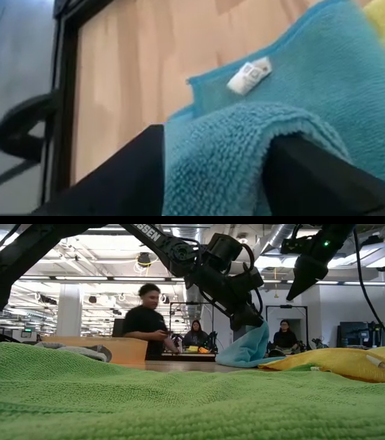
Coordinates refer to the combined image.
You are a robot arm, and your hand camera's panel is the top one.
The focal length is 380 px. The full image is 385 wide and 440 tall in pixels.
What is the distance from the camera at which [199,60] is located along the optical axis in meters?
0.29

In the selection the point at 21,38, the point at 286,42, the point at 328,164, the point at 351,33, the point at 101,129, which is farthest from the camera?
the point at 21,38

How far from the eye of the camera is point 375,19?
0.20m

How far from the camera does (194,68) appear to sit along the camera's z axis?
0.29 meters

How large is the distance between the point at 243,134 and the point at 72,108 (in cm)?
31.0

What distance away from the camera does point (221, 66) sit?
0.836ft

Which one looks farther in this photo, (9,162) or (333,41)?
(9,162)

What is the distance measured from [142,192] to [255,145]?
0.109 ft

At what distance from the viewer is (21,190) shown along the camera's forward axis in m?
2.04

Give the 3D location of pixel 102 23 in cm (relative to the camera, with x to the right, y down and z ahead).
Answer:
(-9.7, -9.1, 39.7)

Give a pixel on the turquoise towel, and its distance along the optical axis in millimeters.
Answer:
(219, 169), 96 millimeters

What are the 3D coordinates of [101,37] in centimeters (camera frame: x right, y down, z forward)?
(-9.6, -7.4, 38.9)

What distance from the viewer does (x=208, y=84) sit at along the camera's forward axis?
25.7cm

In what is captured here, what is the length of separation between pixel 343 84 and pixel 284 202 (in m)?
0.12

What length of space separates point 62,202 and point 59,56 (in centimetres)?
36.2

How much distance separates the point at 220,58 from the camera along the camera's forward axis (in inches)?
10.74

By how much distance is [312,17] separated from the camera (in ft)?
0.66

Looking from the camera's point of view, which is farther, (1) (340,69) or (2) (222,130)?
(1) (340,69)
